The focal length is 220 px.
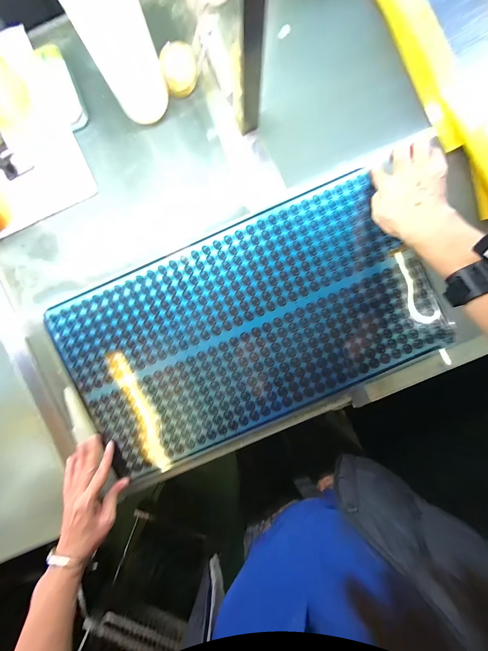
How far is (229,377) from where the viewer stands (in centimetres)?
36.9

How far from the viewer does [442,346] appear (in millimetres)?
368

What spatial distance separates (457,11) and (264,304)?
58.5 centimetres

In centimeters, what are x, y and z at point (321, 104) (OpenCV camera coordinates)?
(16.0, -45.7, 44.8)

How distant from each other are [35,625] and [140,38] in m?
0.74

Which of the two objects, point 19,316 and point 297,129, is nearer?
point 19,316

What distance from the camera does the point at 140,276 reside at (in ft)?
1.18

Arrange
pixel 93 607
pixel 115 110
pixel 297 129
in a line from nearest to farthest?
pixel 115 110
pixel 297 129
pixel 93 607

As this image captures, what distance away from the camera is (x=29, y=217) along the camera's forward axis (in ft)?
1.28

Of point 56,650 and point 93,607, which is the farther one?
point 93,607

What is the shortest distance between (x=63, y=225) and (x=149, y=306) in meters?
0.21

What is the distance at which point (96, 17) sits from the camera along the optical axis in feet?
0.81

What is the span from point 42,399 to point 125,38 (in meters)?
0.54

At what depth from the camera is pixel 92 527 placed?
32.4 cm

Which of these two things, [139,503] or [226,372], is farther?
[139,503]

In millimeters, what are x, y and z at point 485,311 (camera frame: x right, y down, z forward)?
(261, -16, 235)

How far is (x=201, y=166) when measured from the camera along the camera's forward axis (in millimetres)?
376

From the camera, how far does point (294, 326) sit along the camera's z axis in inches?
14.40

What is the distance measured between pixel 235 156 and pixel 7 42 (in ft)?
1.24

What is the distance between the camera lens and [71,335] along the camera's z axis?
37.0 cm

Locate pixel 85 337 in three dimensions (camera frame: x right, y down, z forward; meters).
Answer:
(-0.269, 0.021, 0.369)

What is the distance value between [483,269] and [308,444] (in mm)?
832

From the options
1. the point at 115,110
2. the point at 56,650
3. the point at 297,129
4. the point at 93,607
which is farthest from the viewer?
the point at 93,607
